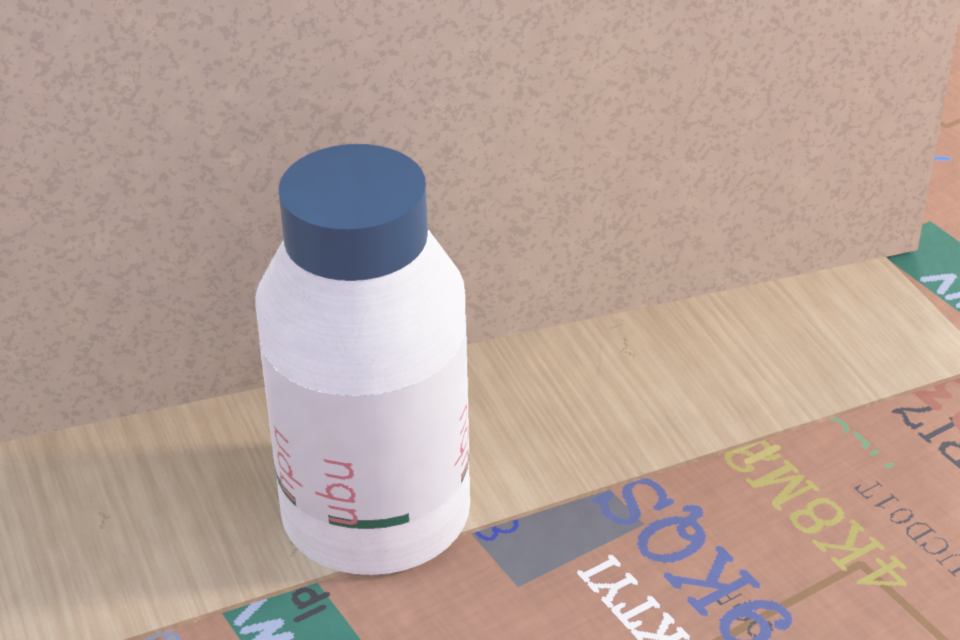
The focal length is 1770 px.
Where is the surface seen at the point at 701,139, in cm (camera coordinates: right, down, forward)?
(5.6, -4.5, 44.5)

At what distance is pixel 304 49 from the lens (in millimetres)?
395

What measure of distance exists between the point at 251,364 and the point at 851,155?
0.540 ft

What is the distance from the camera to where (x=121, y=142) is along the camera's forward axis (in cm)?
39.6

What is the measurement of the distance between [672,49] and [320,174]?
4.17 inches

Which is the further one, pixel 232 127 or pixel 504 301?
pixel 504 301

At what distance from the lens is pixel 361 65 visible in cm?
40.2

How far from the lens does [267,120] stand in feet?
1.324

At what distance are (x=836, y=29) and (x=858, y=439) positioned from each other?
0.331 ft

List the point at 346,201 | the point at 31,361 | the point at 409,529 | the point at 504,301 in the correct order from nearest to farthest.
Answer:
the point at 346,201 → the point at 409,529 → the point at 31,361 → the point at 504,301

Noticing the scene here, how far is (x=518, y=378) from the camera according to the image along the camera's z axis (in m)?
0.454

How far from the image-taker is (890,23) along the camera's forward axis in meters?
0.440

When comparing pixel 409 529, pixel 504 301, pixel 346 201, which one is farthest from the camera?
pixel 504 301

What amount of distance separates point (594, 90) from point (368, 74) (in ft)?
0.188

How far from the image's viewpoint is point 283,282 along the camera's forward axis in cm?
36.6

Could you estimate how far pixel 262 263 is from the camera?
16.85 inches

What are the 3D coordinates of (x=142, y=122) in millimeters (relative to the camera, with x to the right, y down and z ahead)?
(-75, -44, 394)

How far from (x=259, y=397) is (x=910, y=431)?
0.163m

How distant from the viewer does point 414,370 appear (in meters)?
0.368

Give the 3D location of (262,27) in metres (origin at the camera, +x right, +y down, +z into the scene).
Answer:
(-0.048, -0.064, 0.389)

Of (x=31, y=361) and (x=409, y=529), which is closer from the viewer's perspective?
(x=409, y=529)

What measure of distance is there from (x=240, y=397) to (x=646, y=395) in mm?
103
